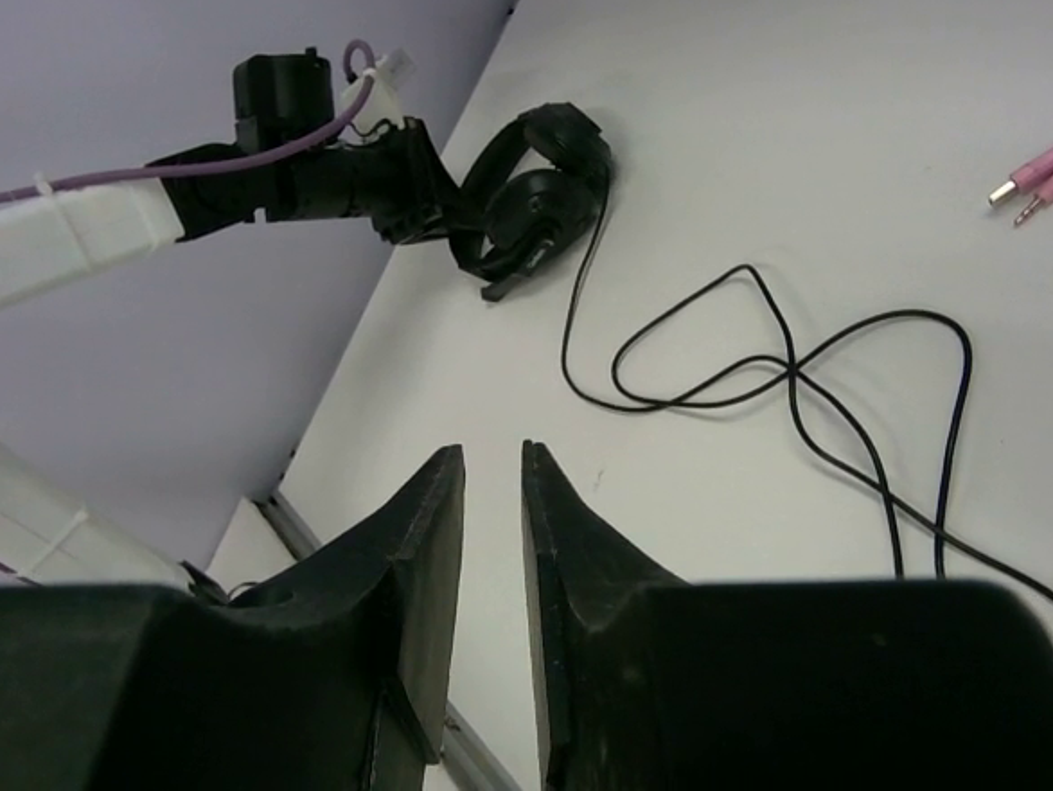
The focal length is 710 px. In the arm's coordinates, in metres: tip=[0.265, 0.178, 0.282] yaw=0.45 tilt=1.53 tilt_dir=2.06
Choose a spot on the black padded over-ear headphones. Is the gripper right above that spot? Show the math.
Black padded over-ear headphones: at (536, 211)
Where the gripper would land: (927, 666)
Offset right in the picture ≈ -0.148 m
Offset up in the picture ≈ 0.345 m
Picture right, in the arm's axes = (cos(yaw), sin(yaw)) = (cos(0.45), sin(0.45)) = (0.900, 0.435)
Picture up, in the arm's axes = (-sin(yaw), cos(yaw)) = (-0.435, 0.900)
Move = offset right × picture right + offset up × picture up = -0.148 × (0.900, 0.435) + 0.345 × (-0.435, 0.900) = (-0.283, 0.246) m
New position = tip + move = (0.265, 0.178) + (-0.283, 0.246) = (-0.018, 0.424) m
Length of the move = √((-0.283)² + 0.246²) = 0.375 m
Lined up (within 0.02 m)? 0.375 ≥ 0.02, so no
